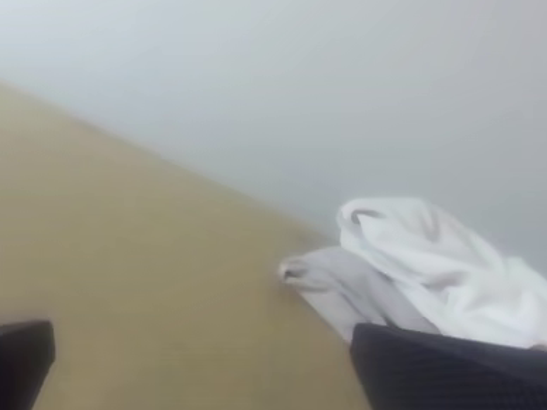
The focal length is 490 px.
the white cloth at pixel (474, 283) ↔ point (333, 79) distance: 415 millimeters
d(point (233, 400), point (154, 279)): 119 millimeters
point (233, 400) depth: 267 millimeters
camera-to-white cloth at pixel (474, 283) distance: 389 millimeters
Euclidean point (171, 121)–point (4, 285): 550 millimeters
